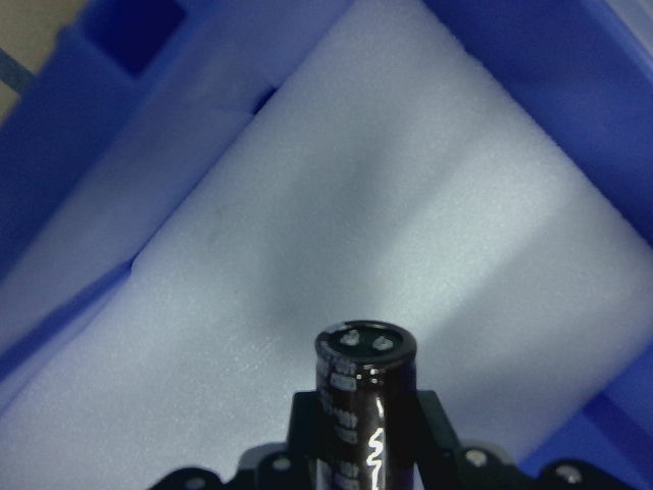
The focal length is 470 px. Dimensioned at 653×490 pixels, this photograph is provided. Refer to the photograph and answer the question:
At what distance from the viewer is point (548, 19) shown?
15.4 cm

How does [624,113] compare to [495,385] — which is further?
[495,385]

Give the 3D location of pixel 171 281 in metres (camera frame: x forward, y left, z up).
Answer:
(0.219, 0.075, -0.018)

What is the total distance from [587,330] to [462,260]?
0.076m

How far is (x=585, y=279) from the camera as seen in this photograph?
0.752 ft

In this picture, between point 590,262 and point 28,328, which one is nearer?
point 28,328

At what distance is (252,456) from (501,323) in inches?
6.11

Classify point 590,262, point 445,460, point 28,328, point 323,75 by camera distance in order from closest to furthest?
point 445,460 < point 28,328 < point 323,75 < point 590,262

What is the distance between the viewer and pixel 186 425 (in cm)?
23.7

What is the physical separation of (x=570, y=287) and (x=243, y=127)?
172 mm

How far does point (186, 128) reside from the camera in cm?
13.7

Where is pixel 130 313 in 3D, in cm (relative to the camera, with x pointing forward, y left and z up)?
(22.2, 9.5, -3.4)

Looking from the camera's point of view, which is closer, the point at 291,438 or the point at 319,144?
the point at 291,438

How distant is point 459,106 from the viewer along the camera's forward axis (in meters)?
0.206

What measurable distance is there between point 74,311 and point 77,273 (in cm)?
5.0

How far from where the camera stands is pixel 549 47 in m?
0.165

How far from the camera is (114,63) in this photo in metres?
0.095

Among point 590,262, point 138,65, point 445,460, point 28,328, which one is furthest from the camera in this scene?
point 590,262

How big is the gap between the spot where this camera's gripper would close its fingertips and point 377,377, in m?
0.038

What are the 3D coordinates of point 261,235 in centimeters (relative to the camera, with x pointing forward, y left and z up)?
(21.6, 3.2, 0.3)

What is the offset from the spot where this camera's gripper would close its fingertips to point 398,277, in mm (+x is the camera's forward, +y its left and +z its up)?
(64, -20, 43)

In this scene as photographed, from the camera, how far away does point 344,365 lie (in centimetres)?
13.1

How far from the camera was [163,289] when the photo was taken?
220 millimetres

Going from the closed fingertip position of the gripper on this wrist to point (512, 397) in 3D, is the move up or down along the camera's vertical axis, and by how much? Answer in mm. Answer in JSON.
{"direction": "down", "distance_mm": 20}

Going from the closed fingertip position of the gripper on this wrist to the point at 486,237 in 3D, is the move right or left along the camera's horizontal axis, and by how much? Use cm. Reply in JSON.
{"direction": "right", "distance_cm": 6.1}

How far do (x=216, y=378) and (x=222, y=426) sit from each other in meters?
0.026

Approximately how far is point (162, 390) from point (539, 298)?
19.0cm
